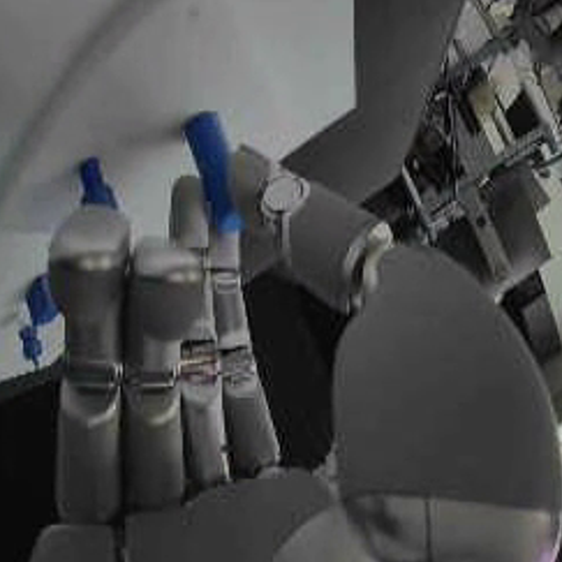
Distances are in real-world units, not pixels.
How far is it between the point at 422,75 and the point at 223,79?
18.1cm

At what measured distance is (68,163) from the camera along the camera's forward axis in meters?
0.100

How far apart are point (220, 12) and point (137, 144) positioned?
0.186ft

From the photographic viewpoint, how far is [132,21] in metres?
0.073

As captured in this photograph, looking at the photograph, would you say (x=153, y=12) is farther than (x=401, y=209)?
No

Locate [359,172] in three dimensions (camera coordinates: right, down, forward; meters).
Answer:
(0.103, -0.114, 0.390)

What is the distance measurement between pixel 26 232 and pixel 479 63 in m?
1.293

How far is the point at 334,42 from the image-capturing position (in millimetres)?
136

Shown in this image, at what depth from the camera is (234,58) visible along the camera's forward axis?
112 millimetres

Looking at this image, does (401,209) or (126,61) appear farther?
(401,209)

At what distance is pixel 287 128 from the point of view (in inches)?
7.51

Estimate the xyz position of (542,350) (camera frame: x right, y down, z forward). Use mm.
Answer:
(2811, 579, 2597)

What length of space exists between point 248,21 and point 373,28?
0.266ft

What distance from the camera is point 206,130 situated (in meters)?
0.121

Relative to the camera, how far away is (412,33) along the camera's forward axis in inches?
6.23

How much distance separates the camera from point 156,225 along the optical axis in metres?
0.196
